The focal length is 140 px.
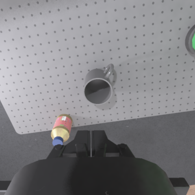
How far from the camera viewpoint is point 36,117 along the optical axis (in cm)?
51.0

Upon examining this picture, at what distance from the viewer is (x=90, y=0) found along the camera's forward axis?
36.5cm

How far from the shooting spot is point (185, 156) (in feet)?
2.000

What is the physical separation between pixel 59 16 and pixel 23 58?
160 mm

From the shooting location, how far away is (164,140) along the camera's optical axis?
569mm

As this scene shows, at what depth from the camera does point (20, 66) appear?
1.412ft

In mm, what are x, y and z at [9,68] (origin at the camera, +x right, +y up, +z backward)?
(-267, 90, -431)

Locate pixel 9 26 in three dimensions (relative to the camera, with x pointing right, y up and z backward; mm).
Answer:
(-237, 192, -383)

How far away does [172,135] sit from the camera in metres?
0.560

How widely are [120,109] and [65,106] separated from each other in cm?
19.3

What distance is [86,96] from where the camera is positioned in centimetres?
38.7

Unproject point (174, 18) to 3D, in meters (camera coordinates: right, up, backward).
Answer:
(0.206, 0.210, -0.388)

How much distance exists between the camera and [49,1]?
362 millimetres

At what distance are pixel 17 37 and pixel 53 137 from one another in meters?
0.304

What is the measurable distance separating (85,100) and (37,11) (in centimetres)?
28.3

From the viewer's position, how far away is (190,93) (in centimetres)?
48.4
